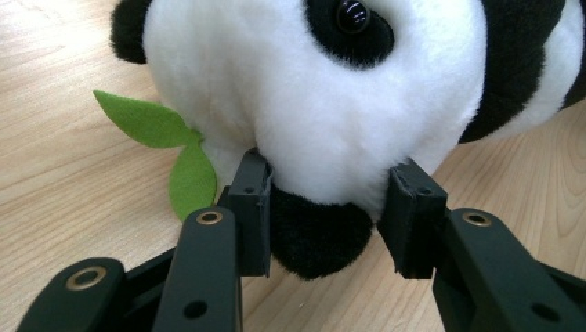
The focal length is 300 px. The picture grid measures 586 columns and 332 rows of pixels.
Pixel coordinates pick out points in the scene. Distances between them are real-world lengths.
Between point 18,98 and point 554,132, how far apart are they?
0.367 meters

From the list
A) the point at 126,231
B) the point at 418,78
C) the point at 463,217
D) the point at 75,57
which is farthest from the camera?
the point at 75,57

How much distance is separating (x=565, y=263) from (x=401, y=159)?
16.0 centimetres

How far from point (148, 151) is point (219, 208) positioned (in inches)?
3.62

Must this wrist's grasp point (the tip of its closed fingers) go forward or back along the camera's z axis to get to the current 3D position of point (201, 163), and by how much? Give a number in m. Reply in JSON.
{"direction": "forward", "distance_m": 0.027}

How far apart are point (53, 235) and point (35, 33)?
0.411 ft

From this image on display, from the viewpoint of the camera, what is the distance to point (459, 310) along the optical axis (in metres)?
0.065

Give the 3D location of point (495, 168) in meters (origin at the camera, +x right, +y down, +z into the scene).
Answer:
(0.139, 0.001, 0.205)

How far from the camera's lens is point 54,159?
0.438 feet

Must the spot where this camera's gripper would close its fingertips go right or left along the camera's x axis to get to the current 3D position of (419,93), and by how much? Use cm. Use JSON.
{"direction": "right", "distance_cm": 2.9}

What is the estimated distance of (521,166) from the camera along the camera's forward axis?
0.698 feet

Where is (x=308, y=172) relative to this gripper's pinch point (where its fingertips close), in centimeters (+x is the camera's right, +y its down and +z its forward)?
(-0.5, 0.0, -1.2)

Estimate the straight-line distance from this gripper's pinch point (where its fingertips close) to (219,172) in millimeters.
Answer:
48

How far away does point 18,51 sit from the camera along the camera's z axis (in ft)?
0.523

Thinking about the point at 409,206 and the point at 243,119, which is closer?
the point at 409,206

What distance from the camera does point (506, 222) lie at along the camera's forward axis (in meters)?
0.180

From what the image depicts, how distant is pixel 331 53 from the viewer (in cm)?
8.9

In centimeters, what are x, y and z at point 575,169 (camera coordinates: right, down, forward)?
(21.5, 0.2, 22.7)

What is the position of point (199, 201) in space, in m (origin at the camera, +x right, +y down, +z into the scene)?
(-0.041, 0.015, 0.132)

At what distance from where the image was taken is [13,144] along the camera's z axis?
0.132 metres

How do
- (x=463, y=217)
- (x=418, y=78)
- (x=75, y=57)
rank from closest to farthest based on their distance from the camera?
(x=463, y=217)
(x=418, y=78)
(x=75, y=57)

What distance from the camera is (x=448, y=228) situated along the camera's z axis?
0.230 ft

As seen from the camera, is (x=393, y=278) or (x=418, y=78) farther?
(x=393, y=278)

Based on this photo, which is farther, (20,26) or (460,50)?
(20,26)

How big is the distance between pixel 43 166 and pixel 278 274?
0.372 ft

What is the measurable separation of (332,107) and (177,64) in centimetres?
6.0

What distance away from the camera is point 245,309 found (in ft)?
0.394
